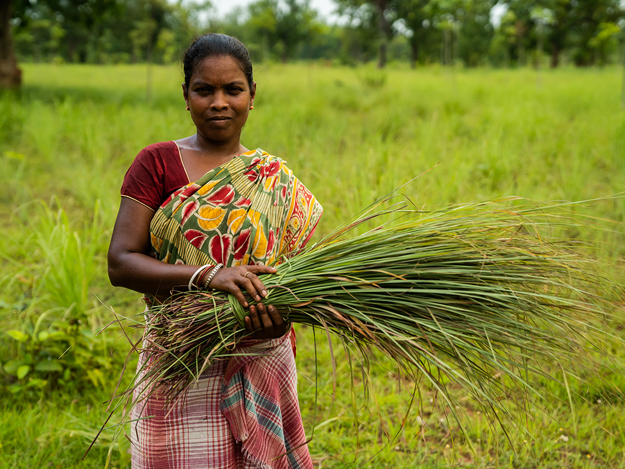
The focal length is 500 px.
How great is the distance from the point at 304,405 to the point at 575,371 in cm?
137

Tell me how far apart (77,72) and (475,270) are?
14416 mm

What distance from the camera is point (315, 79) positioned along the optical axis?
33.0 feet

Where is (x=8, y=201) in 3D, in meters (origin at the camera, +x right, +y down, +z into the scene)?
(-2.45, -0.26, 4.06)

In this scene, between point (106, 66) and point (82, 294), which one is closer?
point (82, 294)

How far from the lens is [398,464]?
1.88 m

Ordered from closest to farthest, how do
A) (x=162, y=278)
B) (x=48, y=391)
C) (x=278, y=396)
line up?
(x=162, y=278) → (x=278, y=396) → (x=48, y=391)

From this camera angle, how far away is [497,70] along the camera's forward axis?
16236 millimetres

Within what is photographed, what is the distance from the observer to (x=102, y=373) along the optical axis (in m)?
2.31

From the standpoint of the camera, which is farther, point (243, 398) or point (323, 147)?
point (323, 147)

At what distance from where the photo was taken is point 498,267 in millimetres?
1139

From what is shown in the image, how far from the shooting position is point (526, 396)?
1146 mm

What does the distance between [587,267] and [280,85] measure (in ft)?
26.0

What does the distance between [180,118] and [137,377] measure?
442cm

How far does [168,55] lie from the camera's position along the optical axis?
1502 centimetres

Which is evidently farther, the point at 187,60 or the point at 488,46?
the point at 488,46

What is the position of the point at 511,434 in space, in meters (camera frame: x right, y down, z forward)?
(0.81, 0.82, 2.01)

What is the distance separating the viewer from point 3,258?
3.17 metres

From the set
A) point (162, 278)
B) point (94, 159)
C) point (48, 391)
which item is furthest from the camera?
point (94, 159)

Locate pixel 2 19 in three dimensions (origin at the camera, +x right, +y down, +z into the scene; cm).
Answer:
(-507, -351, 822)

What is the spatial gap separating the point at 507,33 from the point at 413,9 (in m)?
8.49

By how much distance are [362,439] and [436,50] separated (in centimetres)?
2999

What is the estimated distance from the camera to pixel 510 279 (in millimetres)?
1155
